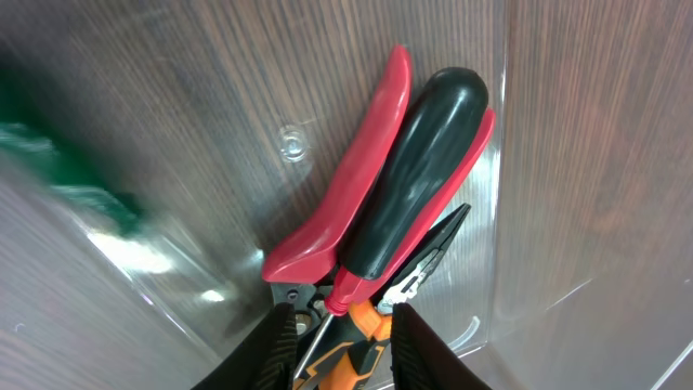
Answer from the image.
Question: The pliers near (332, 265): still ahead of the fingertips after they advance 0.93 inches in the direction they face? True or false?
Answer: true

